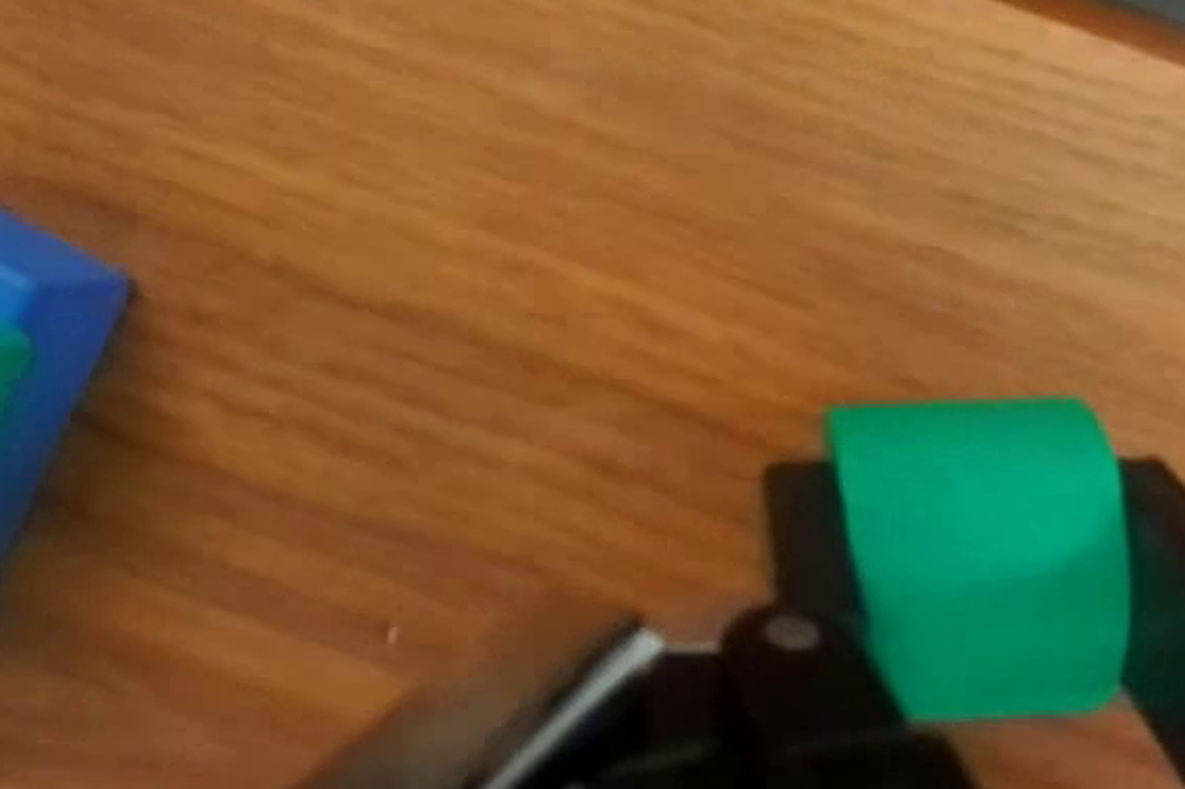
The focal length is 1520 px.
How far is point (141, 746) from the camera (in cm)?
20.6
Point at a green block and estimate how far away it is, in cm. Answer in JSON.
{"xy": [987, 533], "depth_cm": 15.5}
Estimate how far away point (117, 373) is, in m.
0.200
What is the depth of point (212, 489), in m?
0.201
